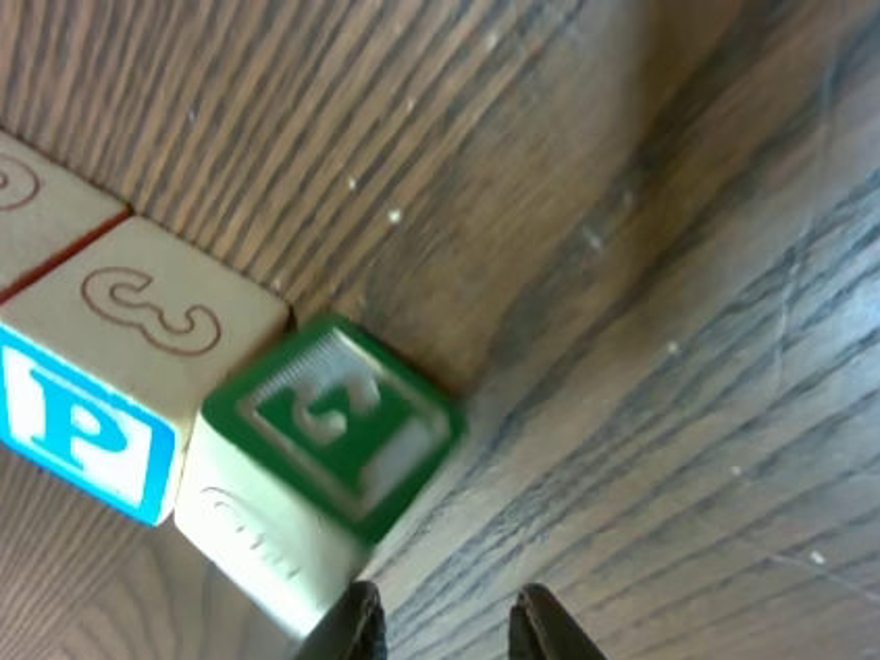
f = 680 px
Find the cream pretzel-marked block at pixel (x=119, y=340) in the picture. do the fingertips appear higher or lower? In the picture, the fingertips appear lower than the cream pretzel-marked block at pixel (x=119, y=340).
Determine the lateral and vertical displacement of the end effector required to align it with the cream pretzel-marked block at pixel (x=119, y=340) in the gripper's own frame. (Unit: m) 0.046 m to the left and 0.036 m up, then it's aligned.
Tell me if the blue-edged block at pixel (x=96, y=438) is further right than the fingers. No.
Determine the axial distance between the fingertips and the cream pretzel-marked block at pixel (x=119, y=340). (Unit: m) 0.016 m from the fingertips.
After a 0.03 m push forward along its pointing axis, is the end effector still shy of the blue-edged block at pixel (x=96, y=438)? No.
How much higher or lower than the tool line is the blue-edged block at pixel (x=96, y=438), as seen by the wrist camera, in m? It's 0.021 m up.
